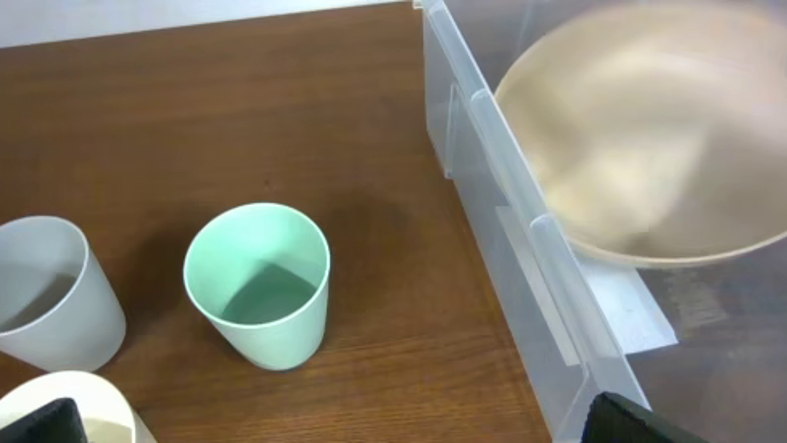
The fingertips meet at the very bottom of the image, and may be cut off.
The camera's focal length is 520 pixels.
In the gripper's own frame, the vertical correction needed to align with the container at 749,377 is 0.133 meters down.
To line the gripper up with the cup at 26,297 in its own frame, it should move 0.197 meters left and 0.104 meters down.
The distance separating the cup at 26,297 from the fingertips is 0.304 meters.
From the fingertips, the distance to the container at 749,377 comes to 0.320 meters.
